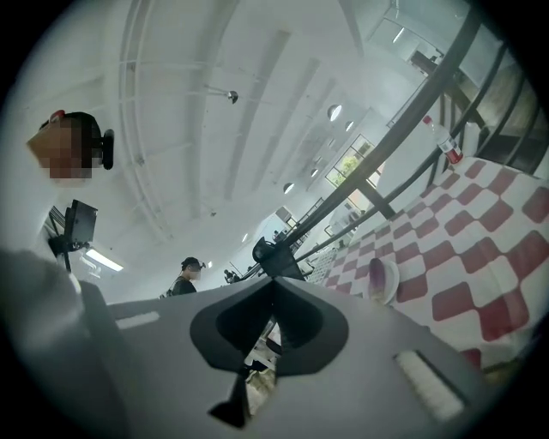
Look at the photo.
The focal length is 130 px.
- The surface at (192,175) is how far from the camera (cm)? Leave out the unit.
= 297.5
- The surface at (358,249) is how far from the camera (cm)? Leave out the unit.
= 59.7
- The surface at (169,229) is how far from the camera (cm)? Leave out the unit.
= 346.0
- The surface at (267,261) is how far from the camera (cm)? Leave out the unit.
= 123.2
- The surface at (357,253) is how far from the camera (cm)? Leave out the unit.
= 58.5
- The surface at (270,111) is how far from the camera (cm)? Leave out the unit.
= 302.4
